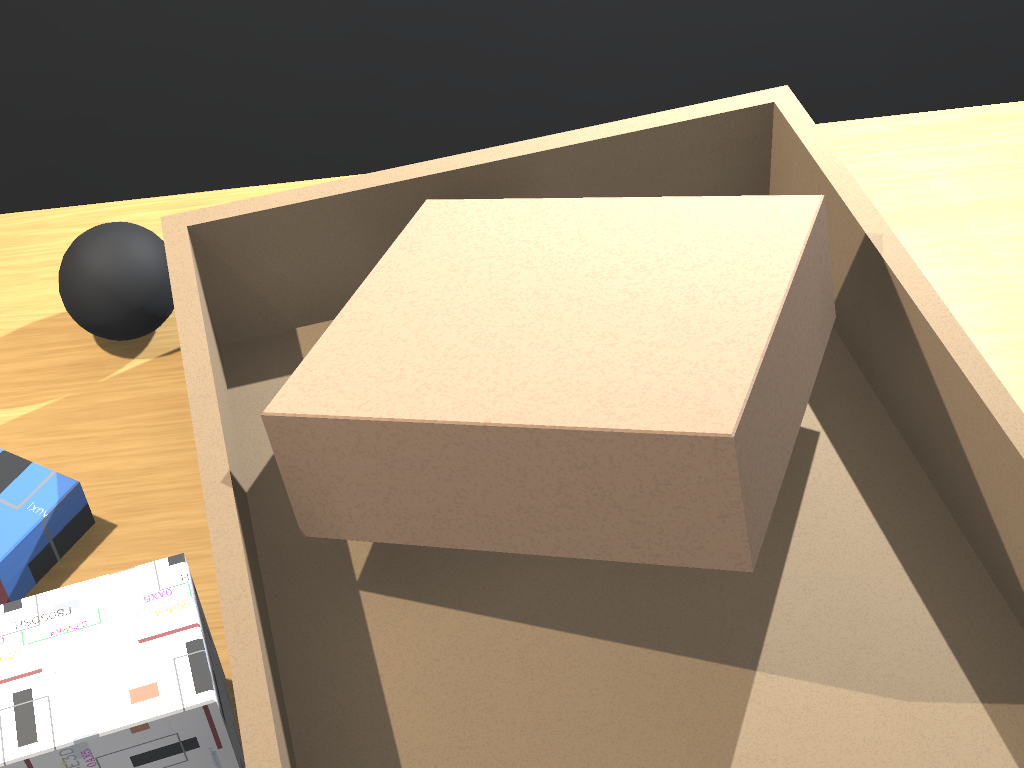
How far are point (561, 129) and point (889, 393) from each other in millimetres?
502

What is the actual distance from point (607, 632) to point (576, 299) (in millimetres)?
130

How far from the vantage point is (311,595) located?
0.635 m

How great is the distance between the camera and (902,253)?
2.136 feet

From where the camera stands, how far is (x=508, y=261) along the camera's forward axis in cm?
64.8

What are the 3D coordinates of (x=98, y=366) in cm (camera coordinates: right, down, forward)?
(-19.8, -0.8, 75.0)

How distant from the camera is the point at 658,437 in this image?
52.9cm

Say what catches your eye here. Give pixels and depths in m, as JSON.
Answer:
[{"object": "box", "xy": [566, 380], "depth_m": 0.565}]

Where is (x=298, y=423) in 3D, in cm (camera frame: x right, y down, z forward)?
(-7.9, 1.5, 58.3)

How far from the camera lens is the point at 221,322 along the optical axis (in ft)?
2.431

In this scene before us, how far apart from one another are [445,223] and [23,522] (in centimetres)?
21.8

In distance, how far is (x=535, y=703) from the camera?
0.589 metres

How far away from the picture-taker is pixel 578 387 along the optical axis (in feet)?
1.836

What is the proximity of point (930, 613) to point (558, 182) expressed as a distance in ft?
0.869

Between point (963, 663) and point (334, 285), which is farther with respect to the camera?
point (334, 285)

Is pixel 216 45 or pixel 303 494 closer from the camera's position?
pixel 303 494

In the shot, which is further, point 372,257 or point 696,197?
point 372,257

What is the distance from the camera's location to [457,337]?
0.605 meters
